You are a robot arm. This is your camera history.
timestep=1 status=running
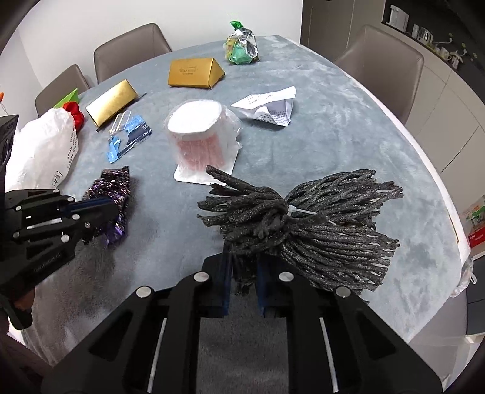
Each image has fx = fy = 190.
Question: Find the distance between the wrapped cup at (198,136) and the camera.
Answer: 137 millimeters

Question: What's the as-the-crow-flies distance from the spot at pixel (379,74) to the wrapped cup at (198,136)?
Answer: 1012 millimeters

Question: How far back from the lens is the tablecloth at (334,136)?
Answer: 204 millimeters

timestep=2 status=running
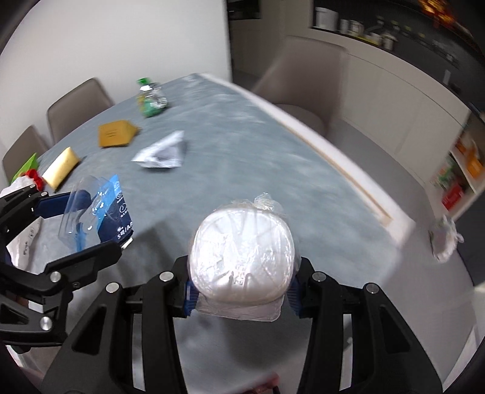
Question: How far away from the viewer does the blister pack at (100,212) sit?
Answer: 107 millimeters

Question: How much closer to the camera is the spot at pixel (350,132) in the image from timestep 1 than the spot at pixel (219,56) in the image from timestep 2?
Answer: 795 millimeters

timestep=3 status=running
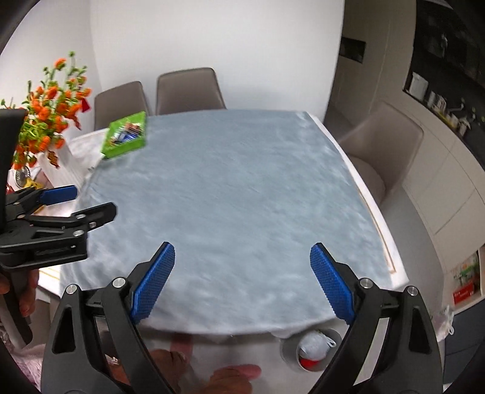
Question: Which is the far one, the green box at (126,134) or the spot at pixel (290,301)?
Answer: the green box at (126,134)

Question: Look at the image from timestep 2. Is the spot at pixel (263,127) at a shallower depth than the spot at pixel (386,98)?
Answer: yes

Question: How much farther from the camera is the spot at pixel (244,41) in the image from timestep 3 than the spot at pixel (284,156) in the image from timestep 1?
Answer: 683 millimeters

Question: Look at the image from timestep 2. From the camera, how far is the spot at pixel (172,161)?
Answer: 267 millimeters

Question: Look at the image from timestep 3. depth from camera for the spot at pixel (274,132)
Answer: 611 millimeters

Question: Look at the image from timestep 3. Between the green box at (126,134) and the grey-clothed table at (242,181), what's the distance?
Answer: 486 millimeters

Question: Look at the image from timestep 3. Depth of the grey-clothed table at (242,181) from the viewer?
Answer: 454 millimeters

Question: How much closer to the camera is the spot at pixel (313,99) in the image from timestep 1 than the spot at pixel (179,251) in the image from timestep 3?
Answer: 87 millimeters

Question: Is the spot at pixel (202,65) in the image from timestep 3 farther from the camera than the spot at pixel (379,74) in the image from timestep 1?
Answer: yes

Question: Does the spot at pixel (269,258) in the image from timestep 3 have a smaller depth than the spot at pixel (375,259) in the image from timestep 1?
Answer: no

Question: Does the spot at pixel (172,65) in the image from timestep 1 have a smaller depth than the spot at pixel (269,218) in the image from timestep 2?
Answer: no

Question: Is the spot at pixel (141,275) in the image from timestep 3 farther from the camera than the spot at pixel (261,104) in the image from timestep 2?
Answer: no

